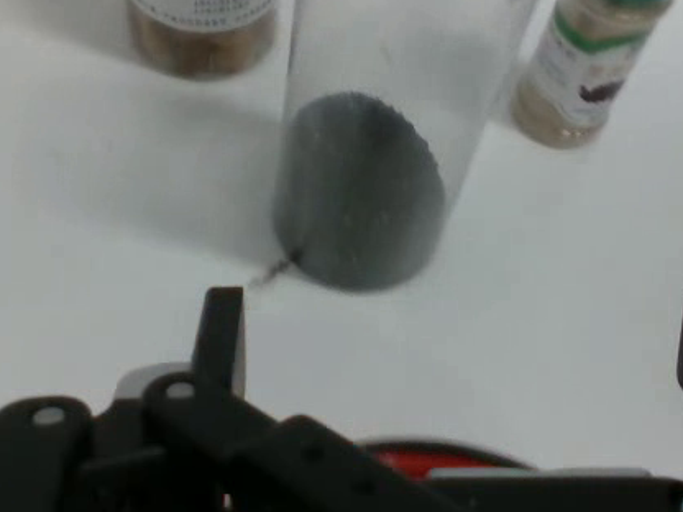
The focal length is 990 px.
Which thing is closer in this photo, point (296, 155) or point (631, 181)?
point (296, 155)

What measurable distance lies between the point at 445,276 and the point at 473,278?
11 millimetres

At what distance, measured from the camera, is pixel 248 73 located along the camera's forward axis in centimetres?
40.3

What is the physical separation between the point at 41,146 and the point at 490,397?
190mm

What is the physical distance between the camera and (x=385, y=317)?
356 mm

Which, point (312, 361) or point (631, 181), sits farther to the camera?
point (631, 181)

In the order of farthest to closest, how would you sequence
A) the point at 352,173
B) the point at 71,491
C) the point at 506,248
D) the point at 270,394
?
the point at 506,248 > the point at 270,394 > the point at 352,173 > the point at 71,491

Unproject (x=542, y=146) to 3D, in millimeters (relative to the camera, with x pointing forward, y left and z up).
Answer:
(404, -81, 44)

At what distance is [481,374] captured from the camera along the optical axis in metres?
0.35

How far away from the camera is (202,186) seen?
374mm

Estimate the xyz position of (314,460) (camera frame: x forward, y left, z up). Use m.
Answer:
(0.116, 0.003, -0.023)

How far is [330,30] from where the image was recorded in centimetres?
26.2

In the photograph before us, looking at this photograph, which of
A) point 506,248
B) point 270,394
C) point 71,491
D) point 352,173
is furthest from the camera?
point 506,248

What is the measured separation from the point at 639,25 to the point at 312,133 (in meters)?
0.13

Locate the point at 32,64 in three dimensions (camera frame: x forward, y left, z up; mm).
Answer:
(392, 124, 77)

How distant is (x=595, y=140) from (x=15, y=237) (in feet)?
0.76

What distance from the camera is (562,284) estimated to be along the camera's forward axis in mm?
373

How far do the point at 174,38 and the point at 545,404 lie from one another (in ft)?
0.63

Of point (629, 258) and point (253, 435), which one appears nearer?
point (253, 435)

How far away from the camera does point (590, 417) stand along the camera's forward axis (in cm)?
34.8

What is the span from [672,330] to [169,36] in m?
0.22

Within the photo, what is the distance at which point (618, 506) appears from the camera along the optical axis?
0.11 meters

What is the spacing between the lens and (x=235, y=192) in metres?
0.37
